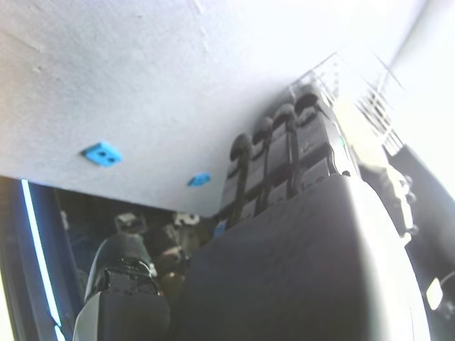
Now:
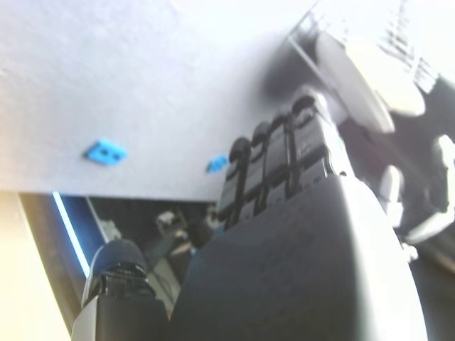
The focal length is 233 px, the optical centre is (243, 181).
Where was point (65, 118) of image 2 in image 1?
[77, 118]
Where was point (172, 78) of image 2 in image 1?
[185, 102]
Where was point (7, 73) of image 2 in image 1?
[41, 71]
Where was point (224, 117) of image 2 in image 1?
[218, 141]
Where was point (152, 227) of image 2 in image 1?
[109, 226]
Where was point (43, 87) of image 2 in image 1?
[69, 89]
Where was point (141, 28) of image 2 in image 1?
[173, 59]
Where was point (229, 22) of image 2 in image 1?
[247, 68]
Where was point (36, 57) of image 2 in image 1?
[74, 63]
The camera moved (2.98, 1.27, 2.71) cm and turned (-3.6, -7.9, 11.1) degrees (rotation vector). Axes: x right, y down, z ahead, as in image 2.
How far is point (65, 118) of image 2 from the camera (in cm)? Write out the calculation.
In image 1: (77, 118)
Lens distortion: small
Corrected for the turn = (77, 118) rotated by (3.6, 7.9, -11.1) degrees = (110, 136)
Shift in x = 110 - 65 = 45 px
Pixels from centre = 110 - 243 = -133 px
Depth = (focal length · move right - pixels from centre · move ahead) / shift = (233 · 2.98 - (-133) · 2.71) / 45 = (694.34 - (-360.43)) / 45 = 1054.77 / 45 = 23.4 cm
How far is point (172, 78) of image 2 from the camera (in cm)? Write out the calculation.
In image 1: (185, 102)
Lens distortion: small
Corrected for the turn = (185, 102) rotated by (3.6, 7.9, -11.1) degrees = (202, 98)
Shift in x = 202 - 172 = 30 px
Pixels from centre = 202 - 243 = -41 px
Depth = (focal length · move right - pixels from centre · move ahead) / shift = (233 · 2.98 - (-41) · 2.71) / 30 = (694.34 - (-111.11)) / 30 = 805.45 / 30 = 26.8 cm
